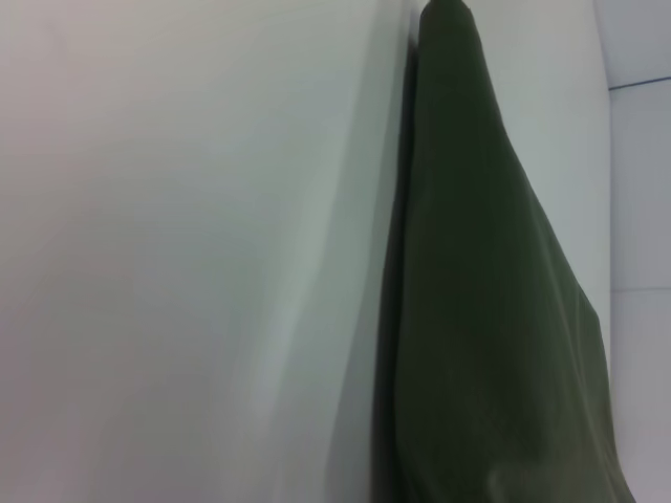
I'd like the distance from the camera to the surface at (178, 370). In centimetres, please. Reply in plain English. The surface at (178, 370) lies at roughly 13.4 cm from the camera.
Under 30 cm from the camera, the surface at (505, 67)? No.
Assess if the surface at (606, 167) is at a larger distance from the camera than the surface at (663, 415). Yes.
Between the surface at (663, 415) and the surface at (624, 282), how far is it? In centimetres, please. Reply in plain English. As the crow flies, the surface at (624, 282) to the surface at (663, 415) is 19.2 cm.
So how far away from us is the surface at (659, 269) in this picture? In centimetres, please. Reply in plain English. The camera sees the surface at (659, 269) at a depth of 87.3 cm.
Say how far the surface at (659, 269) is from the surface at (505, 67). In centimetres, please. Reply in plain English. The 3D distance between the surface at (659, 269) and the surface at (505, 67) comes to 58.3 cm.
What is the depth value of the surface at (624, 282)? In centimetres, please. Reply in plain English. The camera sees the surface at (624, 282) at a depth of 88.9 cm.
